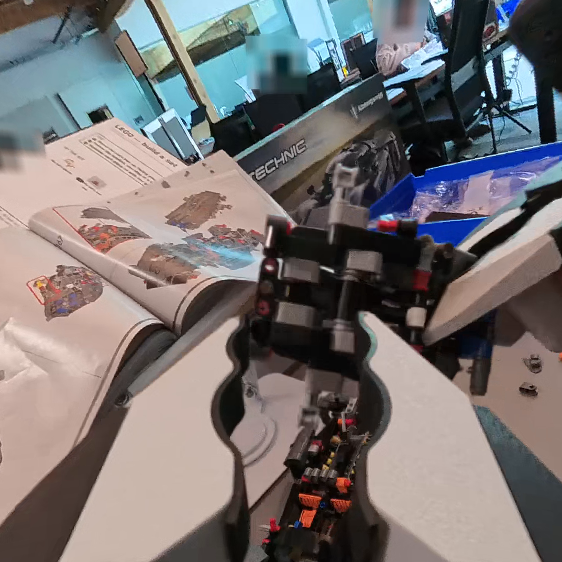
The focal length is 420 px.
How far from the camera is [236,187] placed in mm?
568

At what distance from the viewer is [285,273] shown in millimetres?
164

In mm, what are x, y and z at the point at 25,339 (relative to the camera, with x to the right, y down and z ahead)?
(-187, 46, 318)

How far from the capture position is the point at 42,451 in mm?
275

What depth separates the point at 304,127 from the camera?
0.664 m

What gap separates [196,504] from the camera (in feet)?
0.216

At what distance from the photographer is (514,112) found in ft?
11.153

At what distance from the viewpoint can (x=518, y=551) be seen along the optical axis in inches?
2.18

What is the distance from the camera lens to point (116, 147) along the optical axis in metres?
0.565

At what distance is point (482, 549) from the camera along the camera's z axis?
56mm

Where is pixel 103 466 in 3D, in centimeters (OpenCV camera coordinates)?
(-3.3, 3.5, 7.5)
